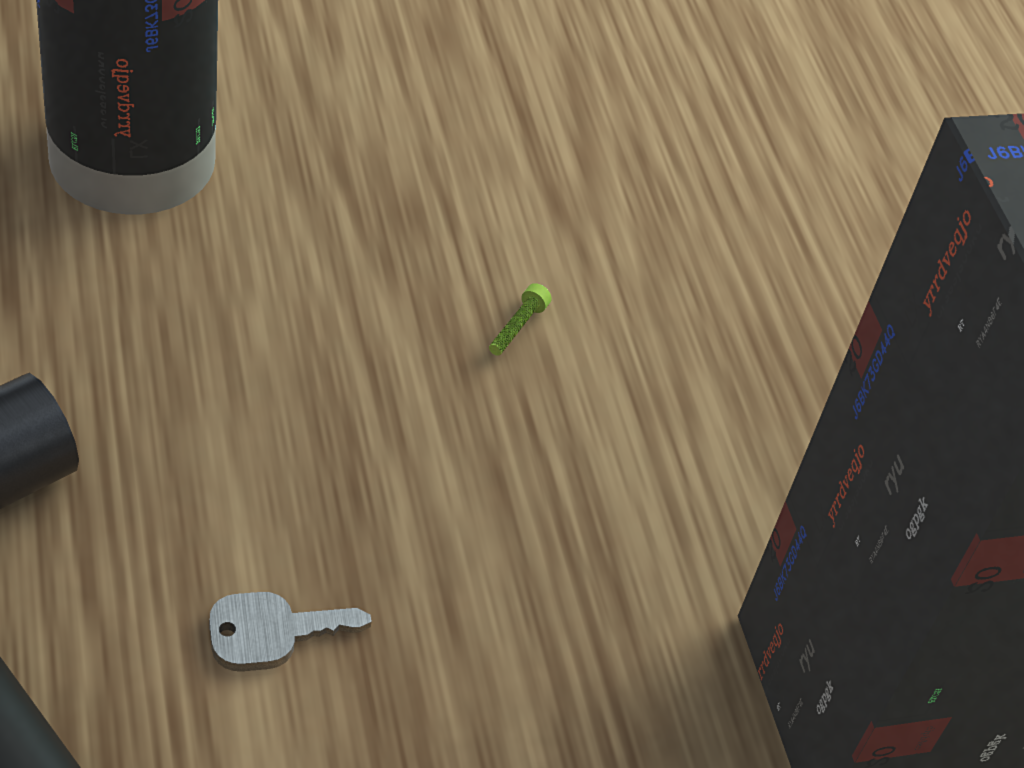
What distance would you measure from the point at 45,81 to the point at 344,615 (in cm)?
17.2

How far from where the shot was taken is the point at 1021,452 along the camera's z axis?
0.310m

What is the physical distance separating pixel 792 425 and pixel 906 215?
155mm

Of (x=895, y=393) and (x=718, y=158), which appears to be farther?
(x=718, y=158)

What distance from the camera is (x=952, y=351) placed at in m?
0.331

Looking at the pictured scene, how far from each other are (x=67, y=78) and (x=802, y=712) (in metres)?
0.248

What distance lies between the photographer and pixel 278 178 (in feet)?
1.731

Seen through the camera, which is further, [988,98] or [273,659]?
[988,98]

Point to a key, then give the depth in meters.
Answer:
(271, 629), 0.425 meters

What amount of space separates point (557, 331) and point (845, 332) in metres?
0.084

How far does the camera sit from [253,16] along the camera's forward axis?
22.58 inches

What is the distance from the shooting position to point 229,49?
0.562 metres

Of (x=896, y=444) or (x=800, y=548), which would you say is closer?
(x=896, y=444)

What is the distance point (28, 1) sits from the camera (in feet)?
1.849

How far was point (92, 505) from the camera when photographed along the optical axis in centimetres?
44.5

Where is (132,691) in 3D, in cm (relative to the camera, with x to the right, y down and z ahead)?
(-8.6, 7.0, 41.3)

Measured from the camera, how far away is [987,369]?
319 millimetres

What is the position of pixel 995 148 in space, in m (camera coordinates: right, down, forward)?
(0.085, -0.042, 0.321)
